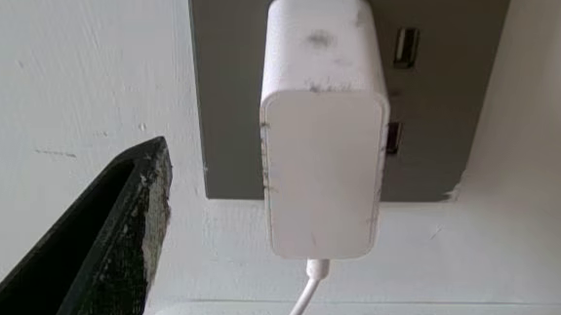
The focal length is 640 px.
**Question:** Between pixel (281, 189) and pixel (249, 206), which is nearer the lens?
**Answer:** That would be pixel (281, 189).

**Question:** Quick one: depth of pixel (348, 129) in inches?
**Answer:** Around 5.5 inches.

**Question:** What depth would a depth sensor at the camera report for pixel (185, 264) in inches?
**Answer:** Depth: 10.4 inches.

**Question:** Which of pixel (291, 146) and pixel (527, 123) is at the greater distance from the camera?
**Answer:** pixel (527, 123)

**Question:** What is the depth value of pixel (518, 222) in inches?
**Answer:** Depth: 9.8 inches.

